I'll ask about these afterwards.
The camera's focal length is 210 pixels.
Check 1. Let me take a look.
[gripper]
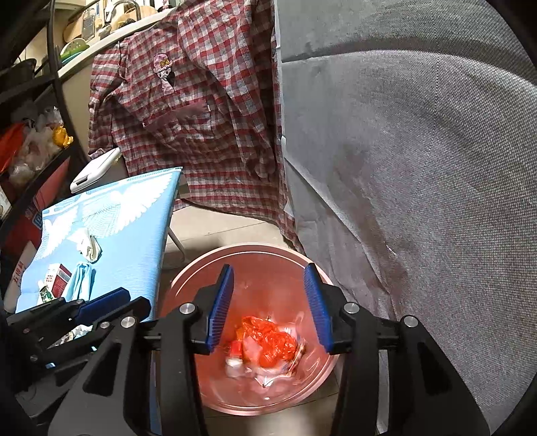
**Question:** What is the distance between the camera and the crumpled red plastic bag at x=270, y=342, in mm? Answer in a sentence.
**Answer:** In camera coordinates, the crumpled red plastic bag at x=270, y=342 has a depth of 382 millimeters.

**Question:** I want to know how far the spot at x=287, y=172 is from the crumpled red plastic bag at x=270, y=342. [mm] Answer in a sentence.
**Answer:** Between the spot at x=287, y=172 and the crumpled red plastic bag at x=270, y=342, the distance is 359 millimeters.

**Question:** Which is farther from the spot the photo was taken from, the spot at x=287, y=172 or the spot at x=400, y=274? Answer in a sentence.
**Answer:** Of the spot at x=287, y=172 and the spot at x=400, y=274, the more remote from the camera is the spot at x=287, y=172.

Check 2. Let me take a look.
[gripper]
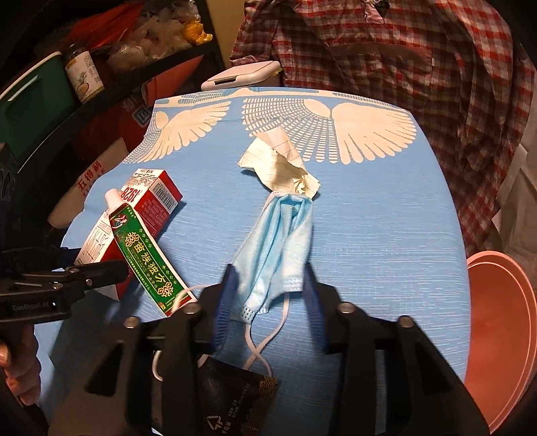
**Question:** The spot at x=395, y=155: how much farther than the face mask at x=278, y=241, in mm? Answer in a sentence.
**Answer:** Relative to the camera, the spot at x=395, y=155 is deeper than the face mask at x=278, y=241 by 58 millimeters.

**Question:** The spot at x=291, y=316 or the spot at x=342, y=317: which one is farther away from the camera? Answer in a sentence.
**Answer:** Of the spot at x=291, y=316 and the spot at x=342, y=317, the more remote from the camera is the spot at x=291, y=316.

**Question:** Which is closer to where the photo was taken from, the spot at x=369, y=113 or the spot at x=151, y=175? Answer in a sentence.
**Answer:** Of the spot at x=369, y=113 and the spot at x=151, y=175, the camera is closer to the spot at x=151, y=175.

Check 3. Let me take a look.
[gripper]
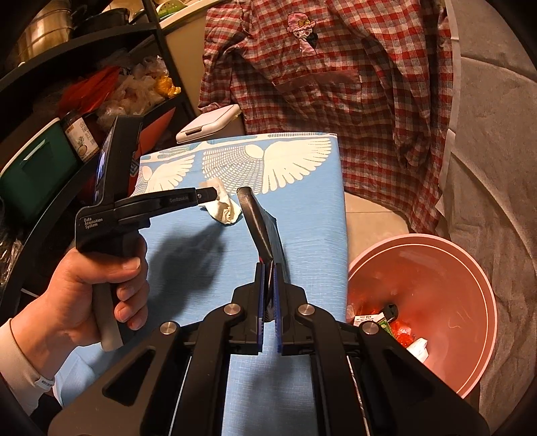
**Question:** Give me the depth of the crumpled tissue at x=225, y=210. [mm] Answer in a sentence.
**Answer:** In camera coordinates, the crumpled tissue at x=225, y=210 has a depth of 283 millimeters.

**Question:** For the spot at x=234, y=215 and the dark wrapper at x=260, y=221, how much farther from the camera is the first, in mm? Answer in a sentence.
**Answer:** Subtracting the depth of the dark wrapper at x=260, y=221 from that of the spot at x=234, y=215 gives 150 millimeters.

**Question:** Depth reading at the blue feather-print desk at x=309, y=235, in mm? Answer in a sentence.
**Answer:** In camera coordinates, the blue feather-print desk at x=309, y=235 has a depth of 225 millimeters.

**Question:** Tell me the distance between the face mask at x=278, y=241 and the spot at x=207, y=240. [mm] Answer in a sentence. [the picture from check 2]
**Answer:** As the crow flies, the face mask at x=278, y=241 to the spot at x=207, y=240 is 66 millimeters.

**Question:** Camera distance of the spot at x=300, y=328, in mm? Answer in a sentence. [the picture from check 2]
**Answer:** The depth of the spot at x=300, y=328 is 108 millimeters.

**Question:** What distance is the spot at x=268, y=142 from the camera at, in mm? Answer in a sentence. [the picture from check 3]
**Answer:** The range from the camera to the spot at x=268, y=142 is 404 millimeters.

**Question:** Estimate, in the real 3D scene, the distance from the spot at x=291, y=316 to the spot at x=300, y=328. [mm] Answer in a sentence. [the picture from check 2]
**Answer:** The 3D distance between the spot at x=291, y=316 and the spot at x=300, y=328 comes to 10 millimeters.

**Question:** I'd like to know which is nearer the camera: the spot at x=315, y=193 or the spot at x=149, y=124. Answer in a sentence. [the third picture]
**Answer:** Of the spot at x=315, y=193 and the spot at x=149, y=124, the lower depth value goes to the spot at x=315, y=193.

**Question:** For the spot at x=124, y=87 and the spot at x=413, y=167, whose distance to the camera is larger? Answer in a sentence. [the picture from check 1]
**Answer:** Comparing the spot at x=124, y=87 with the spot at x=413, y=167, the object at greater depth is the spot at x=124, y=87.

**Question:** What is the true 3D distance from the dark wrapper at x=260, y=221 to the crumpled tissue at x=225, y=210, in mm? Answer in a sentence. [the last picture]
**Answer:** The dark wrapper at x=260, y=221 and the crumpled tissue at x=225, y=210 are 162 millimeters apart.

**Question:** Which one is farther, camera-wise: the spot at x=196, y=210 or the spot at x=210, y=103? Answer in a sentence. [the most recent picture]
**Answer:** Between the spot at x=196, y=210 and the spot at x=210, y=103, the object deeper in the scene is the spot at x=210, y=103.

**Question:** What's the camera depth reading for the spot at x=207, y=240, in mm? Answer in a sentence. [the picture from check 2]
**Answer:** The photo places the spot at x=207, y=240 at a depth of 163 millimeters.

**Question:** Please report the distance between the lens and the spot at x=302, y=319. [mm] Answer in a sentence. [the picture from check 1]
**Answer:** The distance between the lens and the spot at x=302, y=319 is 365 millimeters.

